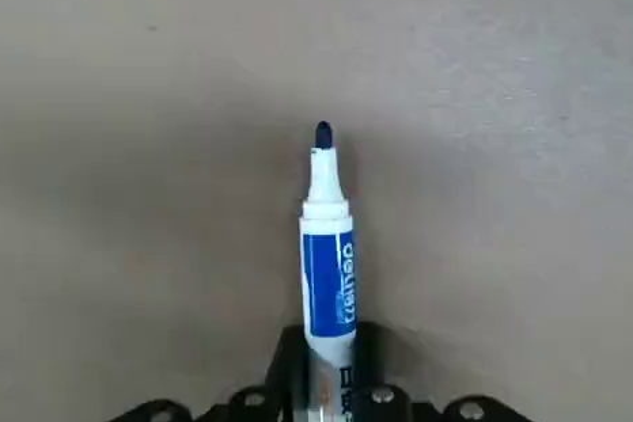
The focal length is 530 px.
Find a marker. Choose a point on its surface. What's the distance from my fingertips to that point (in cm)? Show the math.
Where the fingertips would meet: pixel (335, 350), depth ≈ 15.6 cm
Marker: pixel (325, 221), depth ≈ 13.6 cm
Ahead = object depth - fingertip depth = 13.6 - 15.6 = -2.0 cm
Right of the fingertips ≈ -0.2 cm
Down from the fingertips ≈ -4.0 cm
Distance = √(ahead² + right² + down²) = √((-2.0)² + (-0.2)² + (-4.0)²) = 4.5 cm
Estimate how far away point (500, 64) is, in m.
0.150
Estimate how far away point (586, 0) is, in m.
0.149
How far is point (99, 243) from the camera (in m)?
0.154
